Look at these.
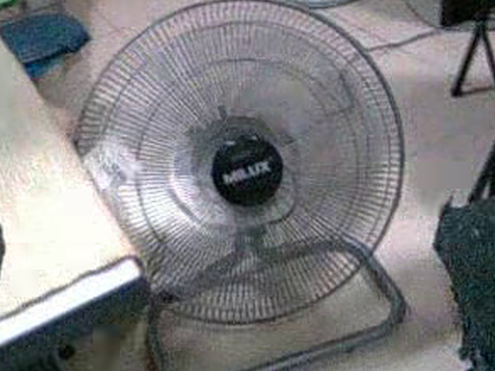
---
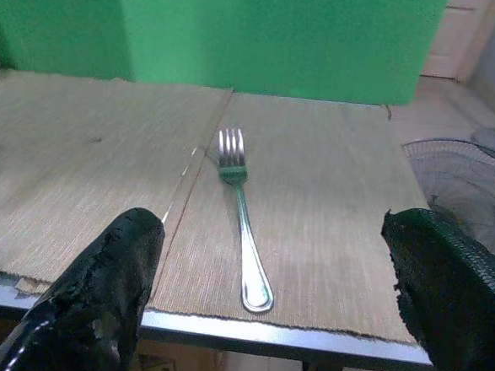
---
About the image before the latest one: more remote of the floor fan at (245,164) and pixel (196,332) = Pixel (196,332)
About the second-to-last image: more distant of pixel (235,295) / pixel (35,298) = Pixel (235,295)
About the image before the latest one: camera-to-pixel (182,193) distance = 0.846 meters
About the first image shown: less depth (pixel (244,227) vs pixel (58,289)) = Pixel (58,289)
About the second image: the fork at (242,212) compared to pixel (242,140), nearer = The fork at (242,212)
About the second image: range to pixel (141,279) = 0.082 meters
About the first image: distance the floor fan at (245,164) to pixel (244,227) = 0.087 meters
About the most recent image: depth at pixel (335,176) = 0.308 meters
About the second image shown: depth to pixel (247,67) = 0.434 meters
